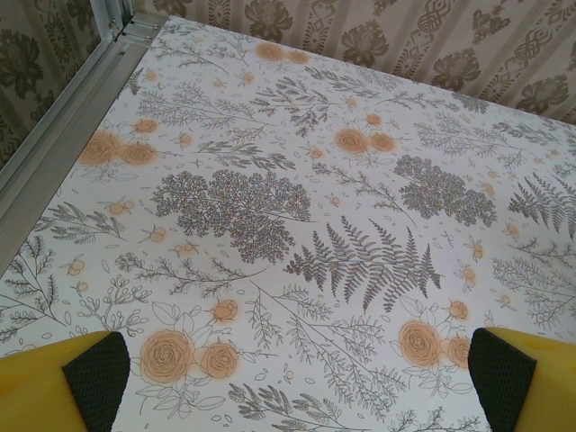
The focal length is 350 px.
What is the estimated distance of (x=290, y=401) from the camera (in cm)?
27.1

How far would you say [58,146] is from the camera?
359mm

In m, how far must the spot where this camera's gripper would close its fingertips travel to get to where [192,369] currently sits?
0.21

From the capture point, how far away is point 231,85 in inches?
17.26

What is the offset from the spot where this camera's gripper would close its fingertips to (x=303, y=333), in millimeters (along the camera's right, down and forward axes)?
(9, 66, 206)

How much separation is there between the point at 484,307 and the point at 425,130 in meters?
0.24

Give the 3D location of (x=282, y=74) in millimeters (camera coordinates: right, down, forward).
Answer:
(-12, -190, 467)

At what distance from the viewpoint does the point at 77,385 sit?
0.244 feet

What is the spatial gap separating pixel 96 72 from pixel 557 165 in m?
0.62

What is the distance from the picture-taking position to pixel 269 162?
1.271ft

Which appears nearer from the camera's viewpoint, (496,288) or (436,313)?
(436,313)

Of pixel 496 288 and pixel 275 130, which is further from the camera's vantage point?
pixel 275 130

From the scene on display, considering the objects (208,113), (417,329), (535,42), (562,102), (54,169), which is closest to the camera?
(417,329)

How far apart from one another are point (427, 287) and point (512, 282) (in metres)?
0.10

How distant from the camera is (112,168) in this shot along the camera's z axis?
0.35 metres

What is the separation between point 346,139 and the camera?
1.404ft

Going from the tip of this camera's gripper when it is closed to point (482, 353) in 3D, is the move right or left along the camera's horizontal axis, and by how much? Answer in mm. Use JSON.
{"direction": "right", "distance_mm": 46}

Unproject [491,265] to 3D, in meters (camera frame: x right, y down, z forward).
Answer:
(0.215, 0.052, 0.372)

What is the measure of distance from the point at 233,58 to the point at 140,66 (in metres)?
0.12

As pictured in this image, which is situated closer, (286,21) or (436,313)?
(436,313)

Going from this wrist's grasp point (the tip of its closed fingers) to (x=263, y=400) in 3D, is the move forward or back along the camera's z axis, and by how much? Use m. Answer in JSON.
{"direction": "forward", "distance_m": 0.174}

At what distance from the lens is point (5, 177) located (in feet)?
1.07

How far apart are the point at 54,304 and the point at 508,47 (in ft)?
1.96

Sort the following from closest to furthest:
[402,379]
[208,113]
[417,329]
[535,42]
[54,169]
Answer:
[402,379], [417,329], [54,169], [208,113], [535,42]

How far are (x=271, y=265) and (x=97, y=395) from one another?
0.808 ft

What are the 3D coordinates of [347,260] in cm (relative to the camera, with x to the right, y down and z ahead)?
(5.5, 4.3, 34.3)

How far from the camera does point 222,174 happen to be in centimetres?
36.8
